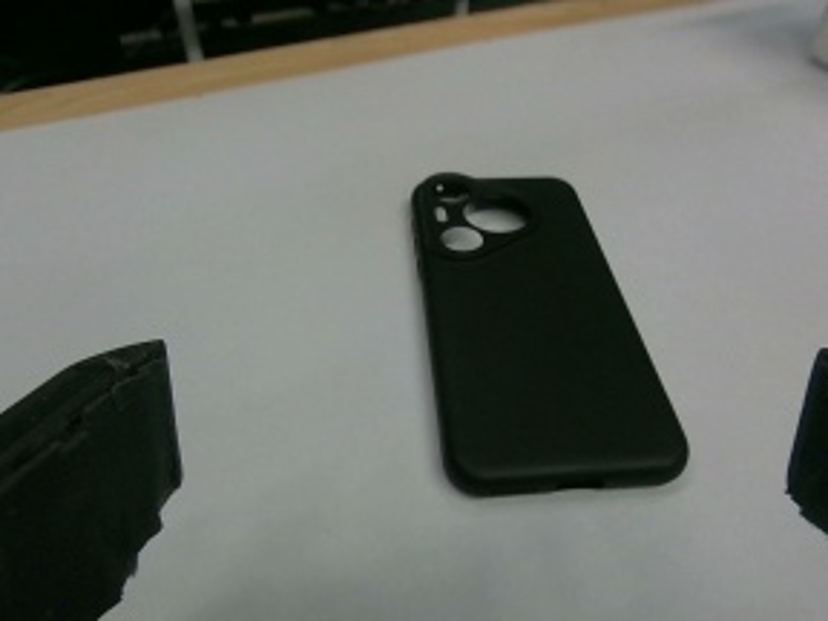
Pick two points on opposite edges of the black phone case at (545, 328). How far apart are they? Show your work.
Real span: about 7.6 cm
Edges: (428, 344), (631, 318)
Span in pixels = sqrt((631 - 428)^2 + (344 - 318)^2) = 205 px
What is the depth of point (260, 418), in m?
0.21
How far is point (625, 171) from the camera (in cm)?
32.2
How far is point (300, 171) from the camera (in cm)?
31.3
